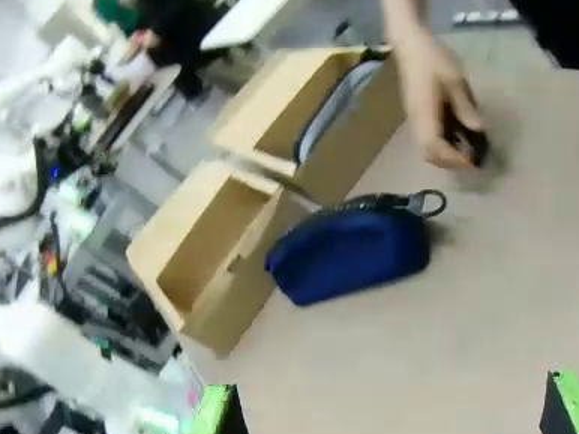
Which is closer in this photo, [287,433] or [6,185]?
[287,433]

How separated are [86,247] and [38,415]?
0.94 metres

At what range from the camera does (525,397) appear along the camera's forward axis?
406 mm

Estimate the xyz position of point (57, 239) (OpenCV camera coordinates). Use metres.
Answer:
(-1.139, 0.096, 2.523)

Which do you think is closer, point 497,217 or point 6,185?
point 497,217

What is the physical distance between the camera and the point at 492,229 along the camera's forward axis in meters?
0.54

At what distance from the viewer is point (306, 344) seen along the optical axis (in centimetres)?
65.2

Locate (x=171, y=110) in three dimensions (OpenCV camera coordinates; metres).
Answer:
(-1.252, -1.121, 5.628)

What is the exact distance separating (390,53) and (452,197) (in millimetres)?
257

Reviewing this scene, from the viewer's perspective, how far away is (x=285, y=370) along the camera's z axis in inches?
25.59

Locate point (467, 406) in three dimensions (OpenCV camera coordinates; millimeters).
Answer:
(154, 166, 442)

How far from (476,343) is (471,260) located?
9.7 centimetres

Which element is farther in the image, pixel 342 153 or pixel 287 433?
pixel 342 153

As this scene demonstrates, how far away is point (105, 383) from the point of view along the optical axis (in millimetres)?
923

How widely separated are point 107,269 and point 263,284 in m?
2.02

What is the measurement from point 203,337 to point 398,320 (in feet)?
0.98

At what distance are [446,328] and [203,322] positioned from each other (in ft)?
1.15

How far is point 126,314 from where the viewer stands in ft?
9.23

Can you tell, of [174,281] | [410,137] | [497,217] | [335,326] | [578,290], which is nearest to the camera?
[578,290]

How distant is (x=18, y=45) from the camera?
5398mm

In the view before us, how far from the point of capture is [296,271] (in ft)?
2.19

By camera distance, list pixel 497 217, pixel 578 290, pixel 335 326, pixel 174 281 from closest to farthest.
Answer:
pixel 578 290
pixel 497 217
pixel 335 326
pixel 174 281

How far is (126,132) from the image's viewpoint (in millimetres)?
2404
